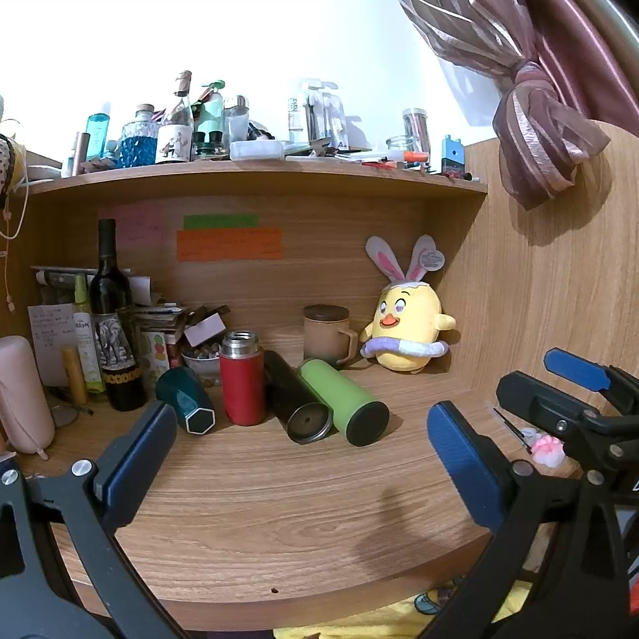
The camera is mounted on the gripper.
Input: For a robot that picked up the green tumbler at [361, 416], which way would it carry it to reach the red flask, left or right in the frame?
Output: Left.
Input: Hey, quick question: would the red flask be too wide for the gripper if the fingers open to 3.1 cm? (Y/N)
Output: Y.
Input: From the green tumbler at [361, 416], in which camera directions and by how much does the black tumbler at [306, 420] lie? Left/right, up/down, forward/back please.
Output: Left 6.6 cm / down 1.2 cm / forward 2.4 cm.
